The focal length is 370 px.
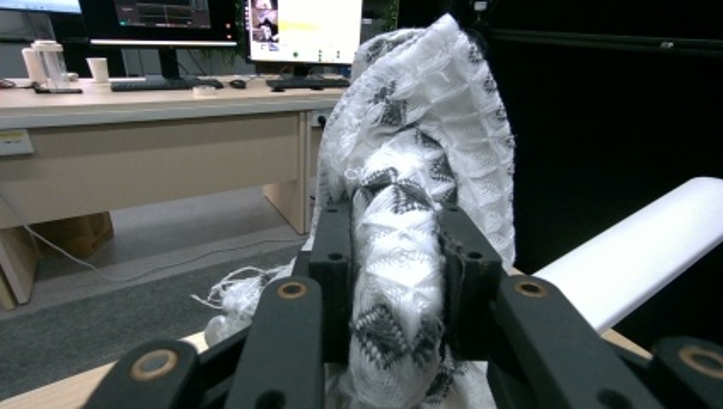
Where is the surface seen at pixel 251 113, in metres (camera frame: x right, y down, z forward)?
(-0.447, -0.379, 1.529)

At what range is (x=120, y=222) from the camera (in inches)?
77.98

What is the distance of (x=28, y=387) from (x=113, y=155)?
2.555ft

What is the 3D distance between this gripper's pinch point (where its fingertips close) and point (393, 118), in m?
0.03

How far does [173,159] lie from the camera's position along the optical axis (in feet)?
4.82

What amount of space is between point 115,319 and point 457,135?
1624mm

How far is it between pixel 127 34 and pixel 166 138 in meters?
0.53

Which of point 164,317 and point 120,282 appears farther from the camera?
point 120,282

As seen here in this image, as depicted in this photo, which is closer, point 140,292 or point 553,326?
point 553,326

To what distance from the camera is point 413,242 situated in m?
0.08

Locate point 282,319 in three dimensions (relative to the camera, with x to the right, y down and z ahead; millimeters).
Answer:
(-13, 19, 62)

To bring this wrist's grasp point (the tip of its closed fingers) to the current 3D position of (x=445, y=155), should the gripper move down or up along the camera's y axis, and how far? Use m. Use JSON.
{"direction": "up", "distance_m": 0.022}

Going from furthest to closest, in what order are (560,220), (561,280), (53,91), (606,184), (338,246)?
(53,91)
(560,220)
(606,184)
(561,280)
(338,246)

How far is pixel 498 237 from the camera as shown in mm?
131

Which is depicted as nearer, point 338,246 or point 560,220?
point 338,246

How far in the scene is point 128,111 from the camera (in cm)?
129.9

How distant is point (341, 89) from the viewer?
1808mm

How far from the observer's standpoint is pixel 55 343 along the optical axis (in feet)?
4.13

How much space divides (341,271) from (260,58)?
198.2 centimetres

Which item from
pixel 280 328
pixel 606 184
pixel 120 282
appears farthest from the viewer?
pixel 120 282

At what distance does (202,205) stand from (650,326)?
214.9 cm

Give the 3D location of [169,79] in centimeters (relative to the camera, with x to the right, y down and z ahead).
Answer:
(-87.8, -58.2, 169.9)

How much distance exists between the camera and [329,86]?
182.5 centimetres

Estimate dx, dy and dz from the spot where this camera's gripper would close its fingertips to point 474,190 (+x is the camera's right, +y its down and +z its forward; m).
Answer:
(0.029, -0.012, 0.015)

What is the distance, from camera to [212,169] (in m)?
1.57

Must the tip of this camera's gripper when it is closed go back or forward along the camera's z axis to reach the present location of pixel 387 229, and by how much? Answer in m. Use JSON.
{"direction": "back", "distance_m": 0.026}

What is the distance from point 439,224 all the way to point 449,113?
45 millimetres
